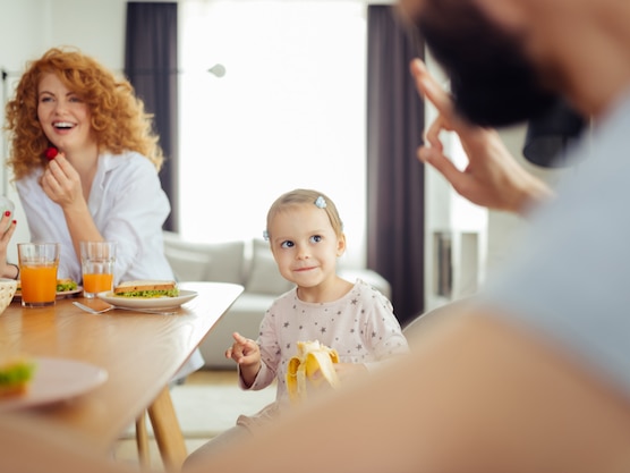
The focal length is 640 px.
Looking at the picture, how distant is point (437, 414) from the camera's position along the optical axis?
307 mm

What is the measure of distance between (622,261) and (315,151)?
5850 millimetres

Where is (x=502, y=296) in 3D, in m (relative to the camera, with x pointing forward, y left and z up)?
(0.30, -0.09, -0.03)

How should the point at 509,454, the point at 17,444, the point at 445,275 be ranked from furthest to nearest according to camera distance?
1. the point at 445,275
2. the point at 17,444
3. the point at 509,454

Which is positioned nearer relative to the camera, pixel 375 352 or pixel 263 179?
pixel 375 352

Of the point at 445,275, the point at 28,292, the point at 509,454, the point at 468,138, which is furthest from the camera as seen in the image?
the point at 445,275

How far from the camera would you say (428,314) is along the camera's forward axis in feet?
4.75

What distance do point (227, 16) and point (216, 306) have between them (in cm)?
507

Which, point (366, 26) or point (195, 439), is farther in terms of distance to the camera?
point (366, 26)

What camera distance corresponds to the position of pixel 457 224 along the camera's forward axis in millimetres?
4932

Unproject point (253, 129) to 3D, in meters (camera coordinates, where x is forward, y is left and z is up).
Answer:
(6.05, 0.59, 1.01)

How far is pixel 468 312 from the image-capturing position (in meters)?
0.31

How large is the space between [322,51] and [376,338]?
493 centimetres

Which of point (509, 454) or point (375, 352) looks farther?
point (375, 352)

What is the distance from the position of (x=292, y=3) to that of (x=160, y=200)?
4335 millimetres

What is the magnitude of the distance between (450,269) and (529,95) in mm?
4838

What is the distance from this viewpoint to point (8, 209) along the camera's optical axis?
164 cm

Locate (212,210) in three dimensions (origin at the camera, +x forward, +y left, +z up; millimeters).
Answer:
(6031, 974, 248)

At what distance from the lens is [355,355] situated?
1563 millimetres

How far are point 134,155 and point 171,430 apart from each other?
965mm

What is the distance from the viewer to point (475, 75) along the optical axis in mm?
488

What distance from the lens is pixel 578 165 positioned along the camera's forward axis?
0.36 meters

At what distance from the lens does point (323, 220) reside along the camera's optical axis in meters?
1.71
